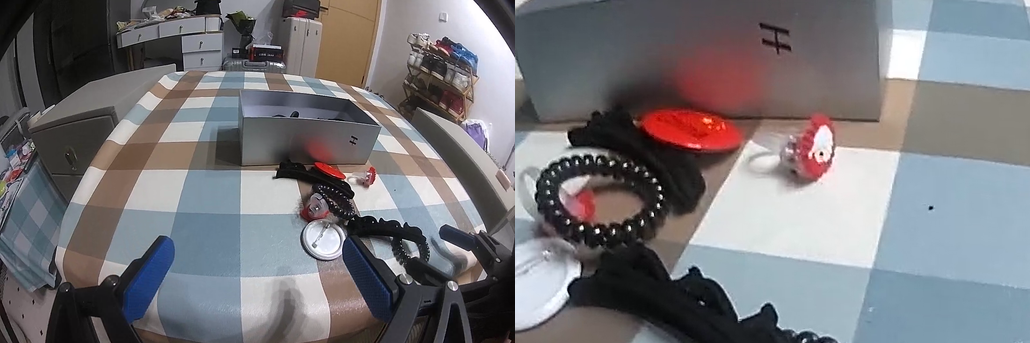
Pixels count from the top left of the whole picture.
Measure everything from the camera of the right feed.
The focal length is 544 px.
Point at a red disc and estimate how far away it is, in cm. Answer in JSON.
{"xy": [690, 132], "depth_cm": 21.0}
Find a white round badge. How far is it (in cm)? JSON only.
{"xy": [526, 297], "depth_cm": 17.1}
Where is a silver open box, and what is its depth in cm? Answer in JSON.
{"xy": [711, 52], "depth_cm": 21.9}
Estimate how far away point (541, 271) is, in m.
0.179
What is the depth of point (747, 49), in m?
0.214
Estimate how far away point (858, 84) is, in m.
0.214
